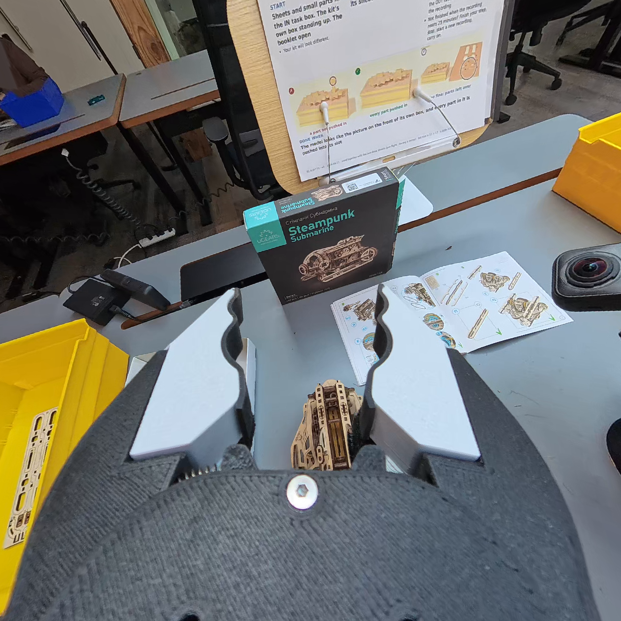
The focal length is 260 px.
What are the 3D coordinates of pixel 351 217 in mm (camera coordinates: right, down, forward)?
(51, -118, 328)

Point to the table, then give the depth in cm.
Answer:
(504, 386), 32.8 cm

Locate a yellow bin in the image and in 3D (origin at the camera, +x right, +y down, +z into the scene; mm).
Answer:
[50, 369], at (-421, 96, 422)

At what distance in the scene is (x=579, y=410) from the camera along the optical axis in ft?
0.990

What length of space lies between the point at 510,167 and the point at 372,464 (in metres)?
0.709

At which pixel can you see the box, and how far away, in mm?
[324, 242], 352 mm

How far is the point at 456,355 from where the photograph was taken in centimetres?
8.7

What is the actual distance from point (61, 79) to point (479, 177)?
15.400 feet

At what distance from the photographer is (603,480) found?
266 millimetres

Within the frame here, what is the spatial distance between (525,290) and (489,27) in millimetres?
344

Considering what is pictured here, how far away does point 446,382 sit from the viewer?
0.077 m

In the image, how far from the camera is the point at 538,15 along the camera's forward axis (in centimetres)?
173.5

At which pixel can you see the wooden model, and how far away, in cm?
[327,427], 26.5 cm

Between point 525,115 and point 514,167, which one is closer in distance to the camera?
point 514,167

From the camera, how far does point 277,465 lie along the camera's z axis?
1.059 feet

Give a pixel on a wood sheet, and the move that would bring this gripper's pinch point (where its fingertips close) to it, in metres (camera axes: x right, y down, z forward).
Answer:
(27, 470), offset (-0.396, 0.239, 0.212)

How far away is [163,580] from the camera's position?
0.040m

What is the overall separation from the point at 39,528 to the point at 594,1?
5285 millimetres

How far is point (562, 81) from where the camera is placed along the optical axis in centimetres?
212.0

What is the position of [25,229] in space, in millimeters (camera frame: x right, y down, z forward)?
(-2284, -650, 2090)

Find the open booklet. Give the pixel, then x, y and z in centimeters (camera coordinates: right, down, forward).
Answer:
(470, 309), at (23.3, -0.2, 38.0)

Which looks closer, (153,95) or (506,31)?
(506,31)

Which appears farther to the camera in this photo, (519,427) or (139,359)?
(139,359)
